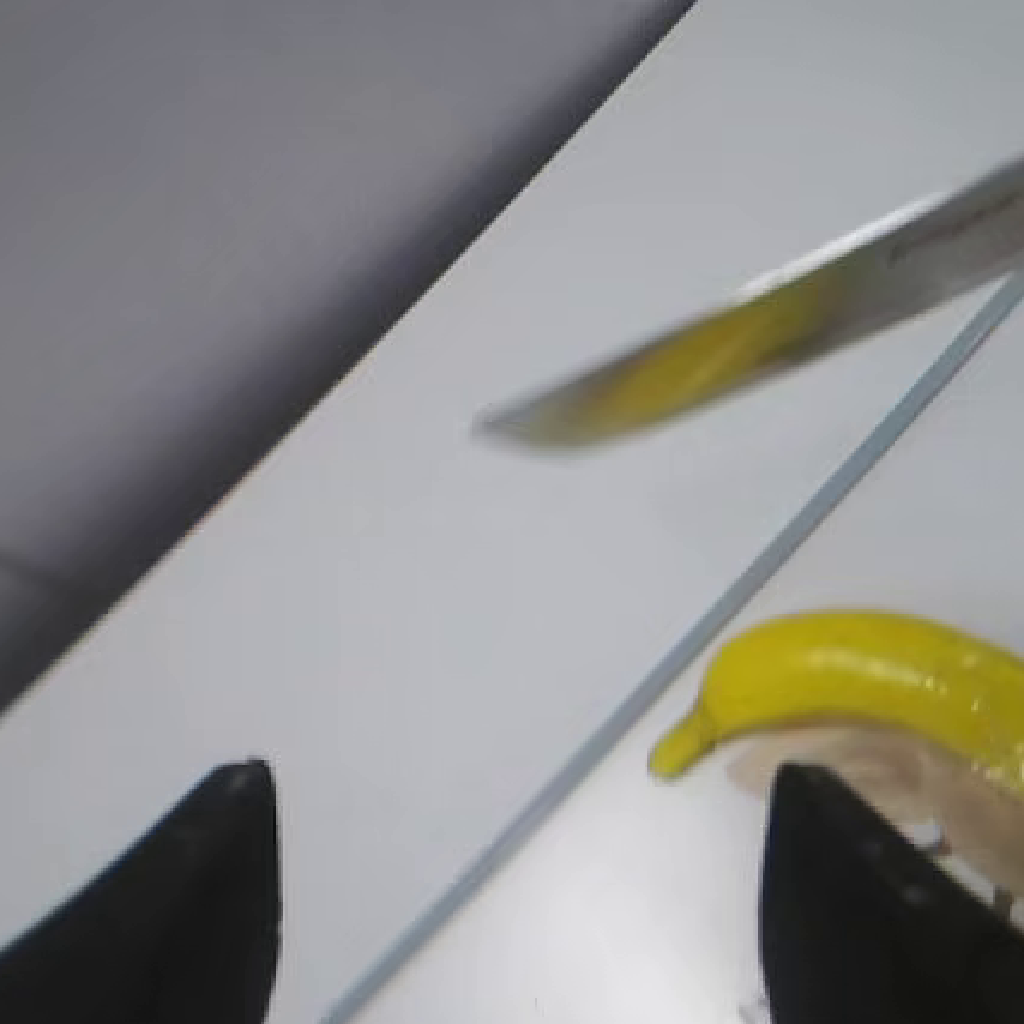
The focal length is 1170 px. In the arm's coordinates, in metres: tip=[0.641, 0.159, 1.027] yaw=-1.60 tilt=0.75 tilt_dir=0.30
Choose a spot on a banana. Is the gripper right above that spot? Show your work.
Banana: at (910, 672)
Going straight down, the gripper lands at: (751, 935)
Offset right in the picture ≈ 0.051 m
Offset up in the picture ≈ 0.070 m
Picture right, in the arm's axes = (cos(yaw), sin(yaw)) = (cos(-1.60), sin(-1.60)) = (-0.029, -1.000)
Picture up, in the arm's axes = (-sin(yaw), cos(yaw)) = (1.000, -0.029)
Move = offset right · picture right + offset up · picture up = 0.051 · (-0.029, -1.000) + 0.070 · (1.000, -0.029) = (0.069, -0.053) m
Goal = tip + move = (0.641, 0.159) + (0.069, -0.053) = (0.710, 0.106) m
Length of the move = √(0.069² + (-0.053)²) = 0.087 m
Lined up (within 0.02 m)? 0.087 ≥ 0.02, so no
